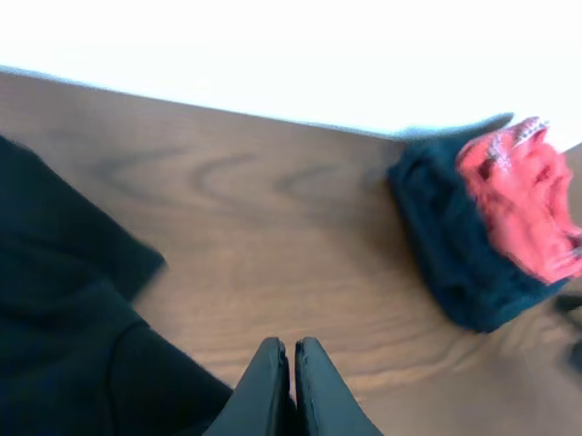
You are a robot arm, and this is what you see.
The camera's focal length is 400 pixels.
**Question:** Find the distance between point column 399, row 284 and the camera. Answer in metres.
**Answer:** about 0.507 metres

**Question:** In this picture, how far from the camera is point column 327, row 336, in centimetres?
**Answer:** about 42.0 centimetres

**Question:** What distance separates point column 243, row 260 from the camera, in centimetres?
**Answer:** about 40.6 centimetres

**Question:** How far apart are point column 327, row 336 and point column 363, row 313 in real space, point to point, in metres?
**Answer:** about 0.059 metres

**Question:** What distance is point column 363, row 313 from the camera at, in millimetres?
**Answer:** about 457 millimetres

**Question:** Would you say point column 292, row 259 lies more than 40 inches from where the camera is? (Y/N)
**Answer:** N

